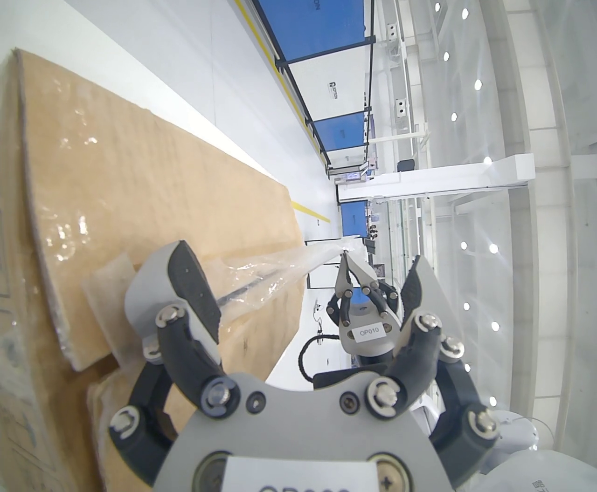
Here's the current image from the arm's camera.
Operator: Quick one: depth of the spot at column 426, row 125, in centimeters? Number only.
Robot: 584.8
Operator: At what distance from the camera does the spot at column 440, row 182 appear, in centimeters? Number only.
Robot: 534.0
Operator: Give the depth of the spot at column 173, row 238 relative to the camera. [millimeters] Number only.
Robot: 136
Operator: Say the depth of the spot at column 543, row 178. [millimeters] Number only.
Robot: 4028
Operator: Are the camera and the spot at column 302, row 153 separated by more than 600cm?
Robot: No
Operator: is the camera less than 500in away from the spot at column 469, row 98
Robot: Yes
